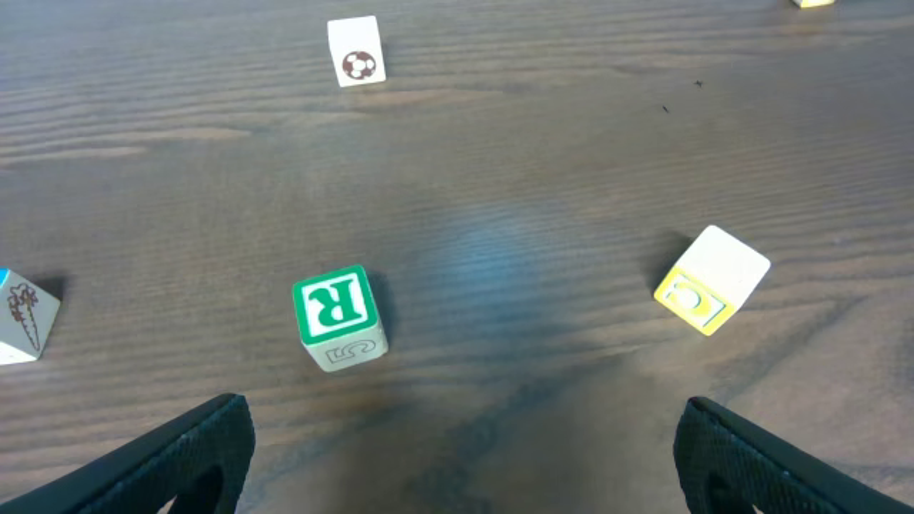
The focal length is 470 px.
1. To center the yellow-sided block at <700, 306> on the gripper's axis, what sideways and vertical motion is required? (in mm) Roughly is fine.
103 to the right / 34 down
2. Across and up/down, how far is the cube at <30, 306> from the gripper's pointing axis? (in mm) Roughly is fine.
190 to the left / 36 down
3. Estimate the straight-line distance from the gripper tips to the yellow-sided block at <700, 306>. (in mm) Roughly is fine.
147
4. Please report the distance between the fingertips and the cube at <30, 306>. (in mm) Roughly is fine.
218
